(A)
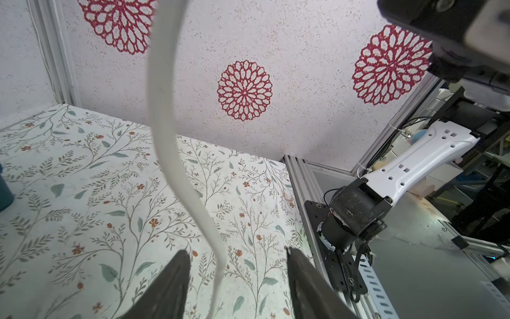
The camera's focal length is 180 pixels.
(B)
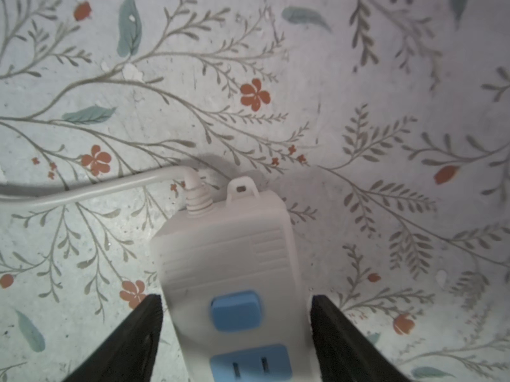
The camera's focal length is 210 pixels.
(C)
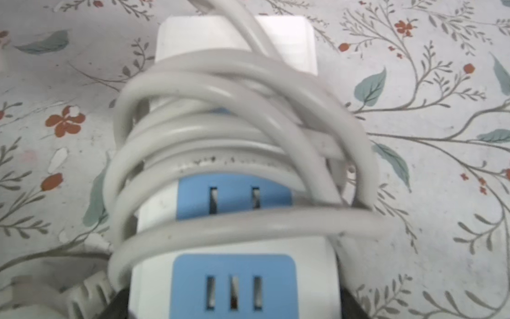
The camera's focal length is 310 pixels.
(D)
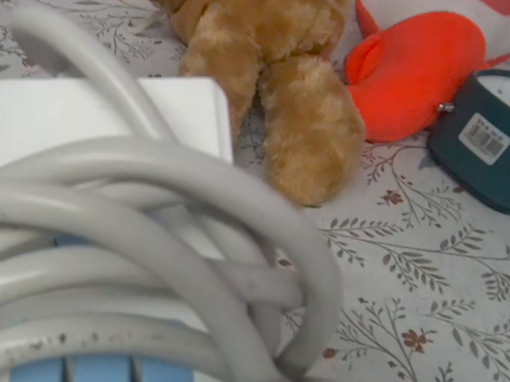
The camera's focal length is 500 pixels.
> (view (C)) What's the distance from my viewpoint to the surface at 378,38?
About 0.210 meters
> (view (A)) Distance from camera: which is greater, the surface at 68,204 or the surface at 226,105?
The surface at 226,105
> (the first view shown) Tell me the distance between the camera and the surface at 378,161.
About 0.631 meters
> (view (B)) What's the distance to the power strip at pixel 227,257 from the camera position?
About 0.081 meters
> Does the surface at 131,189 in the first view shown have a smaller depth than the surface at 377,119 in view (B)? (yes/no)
No
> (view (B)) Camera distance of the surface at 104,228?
About 0.116 meters
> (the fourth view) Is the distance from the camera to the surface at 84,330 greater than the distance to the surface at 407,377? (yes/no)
No
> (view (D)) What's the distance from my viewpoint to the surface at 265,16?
About 0.380 meters
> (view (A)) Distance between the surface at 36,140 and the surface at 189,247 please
About 0.412 meters
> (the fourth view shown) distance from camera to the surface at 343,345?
About 0.302 meters
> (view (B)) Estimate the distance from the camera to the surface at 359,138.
About 0.114 meters
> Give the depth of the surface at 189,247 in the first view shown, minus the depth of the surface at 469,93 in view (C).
0.106 meters
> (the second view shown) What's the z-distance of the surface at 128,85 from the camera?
About 0.103 meters
